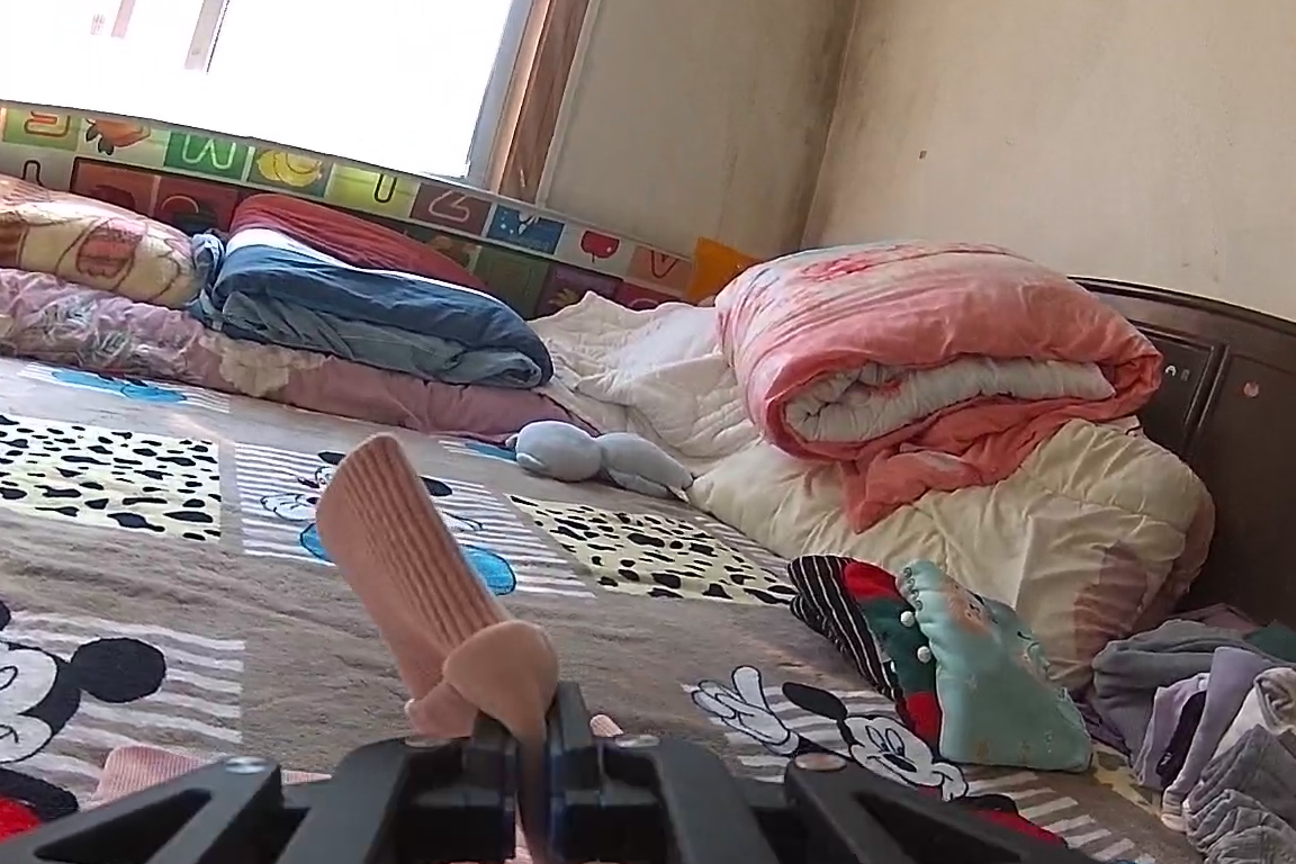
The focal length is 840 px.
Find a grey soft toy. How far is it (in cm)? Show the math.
Location: (557, 450)
Edges: (508, 442), (689, 472)
Span in the image = sqrt((689 - 508)^2 + (472 - 442)^2) = 183 px
True span: about 26.3 cm
Distance = focal length * true span / span in the image = 840 * 26.3 / 183 = 120.7 cm
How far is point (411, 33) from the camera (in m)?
1.64
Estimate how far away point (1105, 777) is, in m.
0.57
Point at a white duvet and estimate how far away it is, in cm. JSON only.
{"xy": [1095, 537], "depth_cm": 79.6}
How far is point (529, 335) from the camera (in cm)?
135.8
